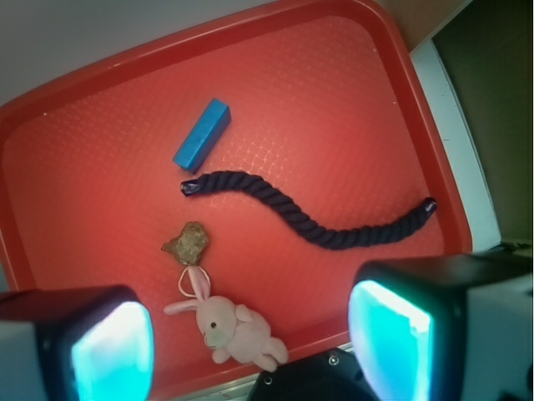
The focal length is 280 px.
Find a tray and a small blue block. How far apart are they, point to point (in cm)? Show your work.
Tray: pixel (101, 75), depth: about 24.1 cm
Small blue block: pixel (202, 136), depth: about 22.2 cm
Gap in the image plane: about 11.6 cm
Depth gap = 24.1 - 22.2 = 1.9 cm
Total distance = sqrt(gap in the image plane^2 + depth gap^2) = sqrt(11.6^2 + 1.9^2) = 11.8 cm
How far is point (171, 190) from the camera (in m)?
0.25
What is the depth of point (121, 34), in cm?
24.6
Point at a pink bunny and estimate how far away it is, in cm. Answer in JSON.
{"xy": [229, 328], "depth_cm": 21.7}
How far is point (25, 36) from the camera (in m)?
0.24
